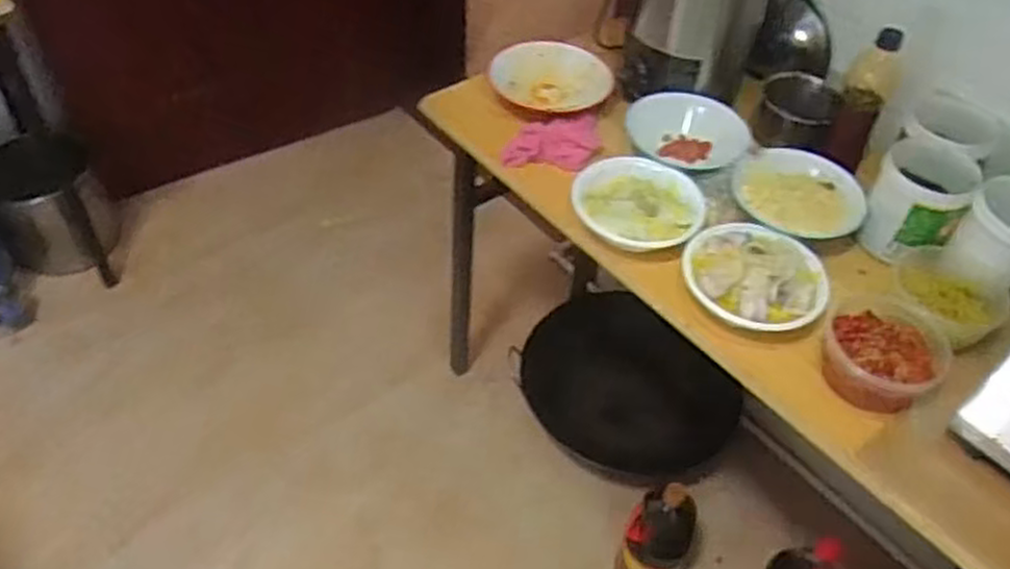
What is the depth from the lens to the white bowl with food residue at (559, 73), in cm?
124.9
